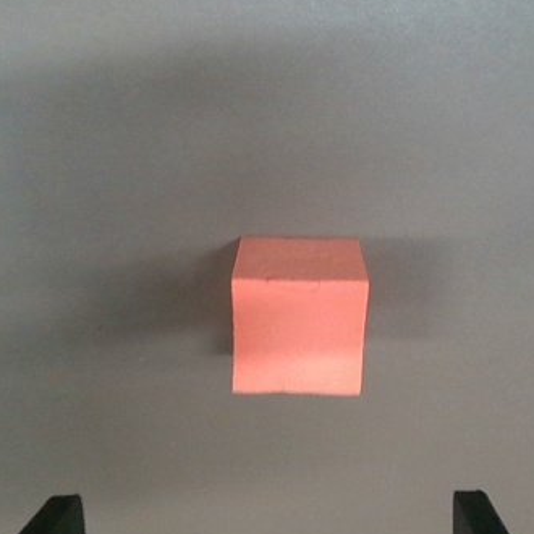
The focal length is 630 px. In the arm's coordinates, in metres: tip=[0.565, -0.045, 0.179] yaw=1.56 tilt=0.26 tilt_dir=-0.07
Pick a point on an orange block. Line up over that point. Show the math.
Orange block: pixel (298, 288)
Spot straight below the gripper: (288, 297)
Offset right in the picture: about 0.005 m
Offset up in the picture: about 0.004 m
Picture right, in the arm's axes = (cos(yaw), sin(yaw)) = (cos(1.56), sin(1.56)) = (0.011, 1.000)
Picture up, in the arm's axes = (-sin(yaw), cos(yaw)) = (-1.000, 0.011)
Move = offset right * picture right + offset up * picture up = 0.005 * (0.011, 1.000) + 0.004 * (-1.000, 0.011) = (-0.004, 0.005) m
Goal = tip + move = (0.565, -0.045) + (-0.004, 0.005) = (0.561, -0.040) m
Distance to move = sqrt((-0.004)^2 + 0.005^2) = 0.006 m
Lined up already (within 0.02 m)? 0.006 < 0.02, so yes
